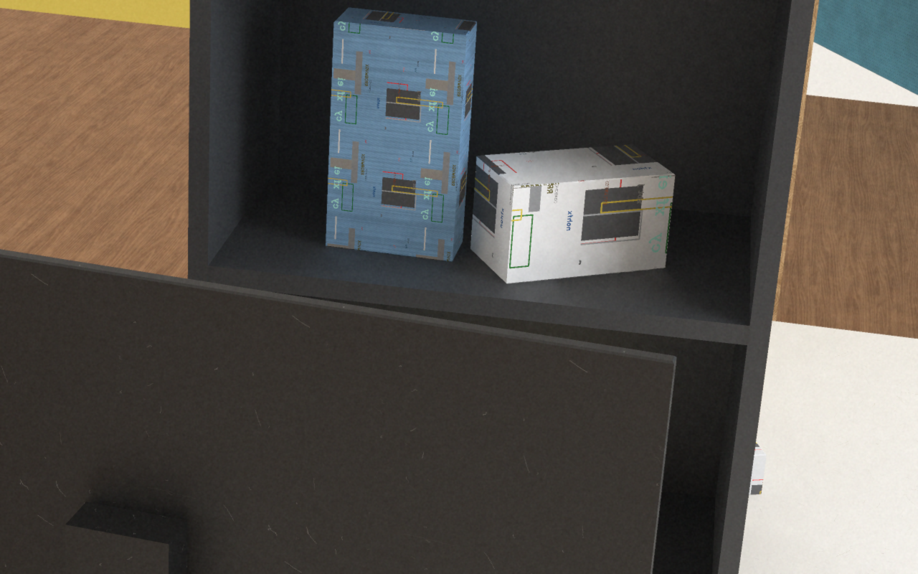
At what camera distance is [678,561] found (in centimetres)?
149.9

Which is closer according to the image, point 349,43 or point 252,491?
point 252,491

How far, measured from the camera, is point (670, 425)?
5.180 feet

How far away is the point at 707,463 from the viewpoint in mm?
1587

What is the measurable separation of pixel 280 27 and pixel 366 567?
633mm

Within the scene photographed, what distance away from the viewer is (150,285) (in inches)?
37.02

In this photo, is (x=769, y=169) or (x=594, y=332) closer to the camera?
(x=769, y=169)

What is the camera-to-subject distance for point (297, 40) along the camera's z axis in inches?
59.10

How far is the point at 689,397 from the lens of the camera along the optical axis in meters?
1.567

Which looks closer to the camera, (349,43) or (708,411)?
(349,43)

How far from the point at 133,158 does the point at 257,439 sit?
13.914ft

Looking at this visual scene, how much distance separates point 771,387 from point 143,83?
162.79 inches

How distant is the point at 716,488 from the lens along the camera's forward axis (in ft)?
5.208

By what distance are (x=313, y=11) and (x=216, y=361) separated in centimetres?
59.7

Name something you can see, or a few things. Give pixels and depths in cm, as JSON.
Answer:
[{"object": "box", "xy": [571, 212], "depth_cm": 134.5}]

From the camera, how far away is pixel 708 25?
145.2 cm

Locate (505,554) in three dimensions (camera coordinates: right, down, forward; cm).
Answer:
(2.2, 13.0, 94.6)

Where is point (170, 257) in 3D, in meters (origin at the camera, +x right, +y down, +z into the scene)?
(-0.665, -0.067, 4.498)
